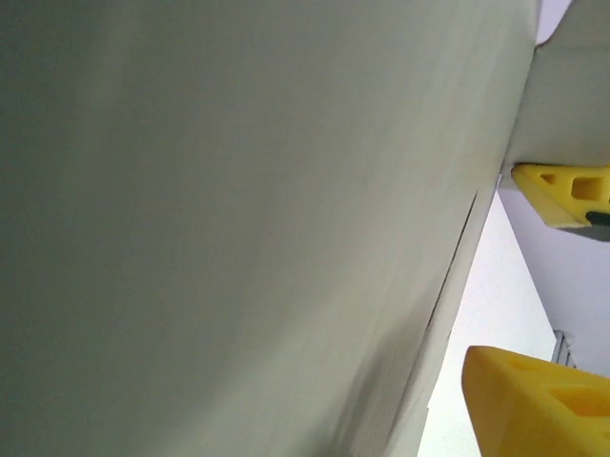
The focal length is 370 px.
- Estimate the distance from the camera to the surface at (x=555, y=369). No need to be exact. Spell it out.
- Three inches
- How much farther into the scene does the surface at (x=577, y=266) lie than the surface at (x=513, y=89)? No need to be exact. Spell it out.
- Twenty-one inches
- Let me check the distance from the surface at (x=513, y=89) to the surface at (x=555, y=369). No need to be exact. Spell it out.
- Four inches
